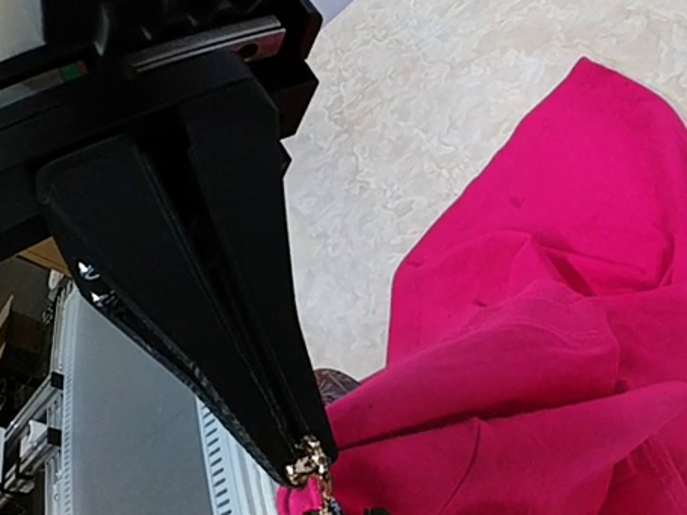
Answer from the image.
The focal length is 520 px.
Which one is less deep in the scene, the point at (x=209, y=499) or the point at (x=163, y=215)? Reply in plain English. I'd say the point at (x=163, y=215).
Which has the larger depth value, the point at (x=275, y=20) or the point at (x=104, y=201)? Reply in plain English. Probably the point at (x=275, y=20).
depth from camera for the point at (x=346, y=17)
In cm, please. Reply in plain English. I'd estimate 65.7 cm.
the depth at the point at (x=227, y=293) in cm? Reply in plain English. That's 9.8 cm.
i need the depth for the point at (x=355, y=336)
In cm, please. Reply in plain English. I'd estimate 41.7 cm.
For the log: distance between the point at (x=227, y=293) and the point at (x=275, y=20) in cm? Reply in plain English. About 6.8 cm, straight-line.
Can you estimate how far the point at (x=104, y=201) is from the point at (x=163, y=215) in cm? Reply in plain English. Roughly 1.1 cm in a straight line.
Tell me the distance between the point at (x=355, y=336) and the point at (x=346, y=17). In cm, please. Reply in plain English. Straight line: 46.2 cm.
